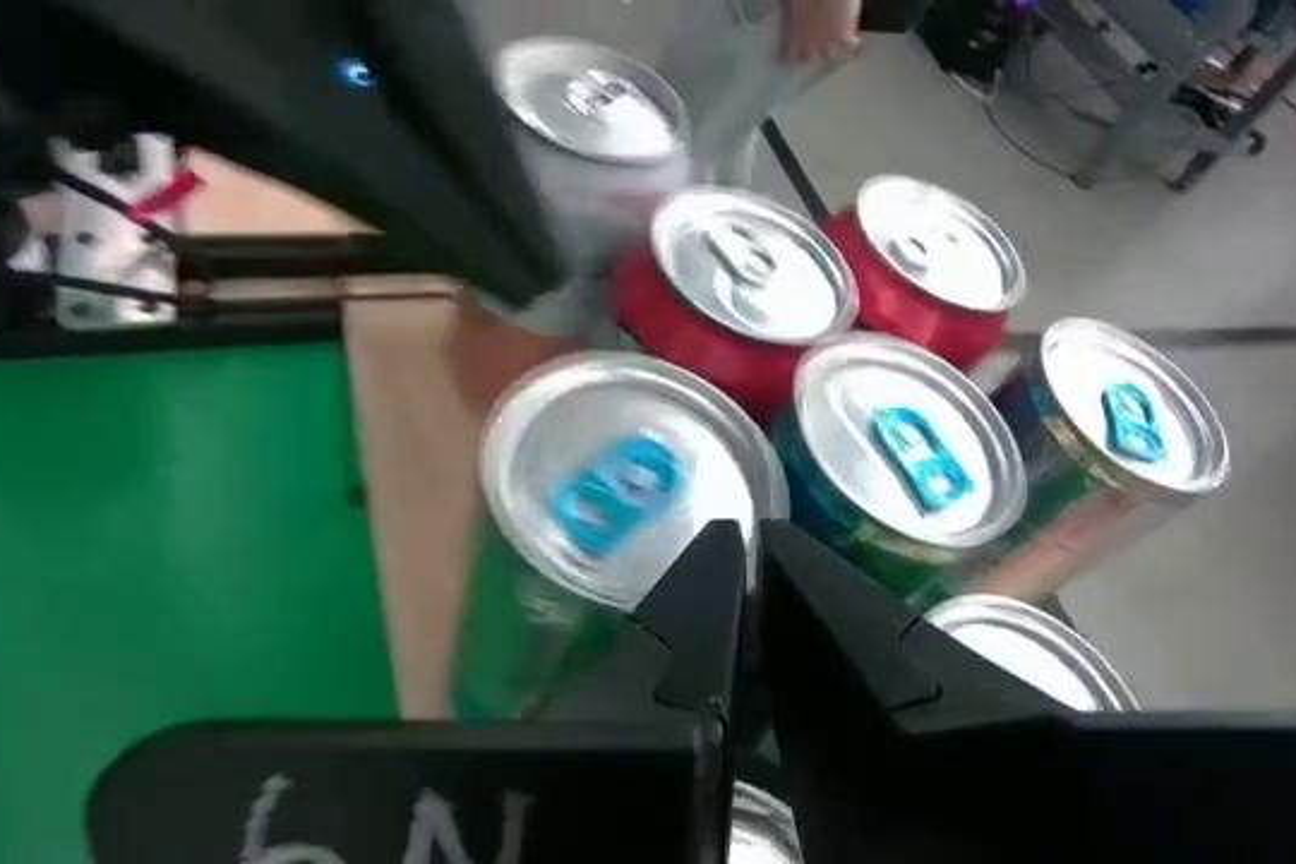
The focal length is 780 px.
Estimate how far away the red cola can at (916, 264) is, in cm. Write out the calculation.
True size ≈ 5.6 cm
Edge pixels: (830, 223), (1010, 308)
Size in pixels = √((1010 − 830)² + (308 − 223)²) = 199 px
Depth = focal length × true size ÷ size in pixels = 780 × 5.6 ÷ 199 = 21.9 cm
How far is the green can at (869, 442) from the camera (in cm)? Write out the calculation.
True size ≈ 4.9 cm
Edge pixels: (795, 390), (1002, 534)
Size in pixels = √((1002 − 795)² + (534 − 390)²) = 252 px
Depth = focal length × true size ÷ size in pixels = 780 × 4.9 ÷ 252 = 15.2 cm
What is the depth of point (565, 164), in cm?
20.2
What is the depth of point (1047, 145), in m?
2.89
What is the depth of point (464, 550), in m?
0.26
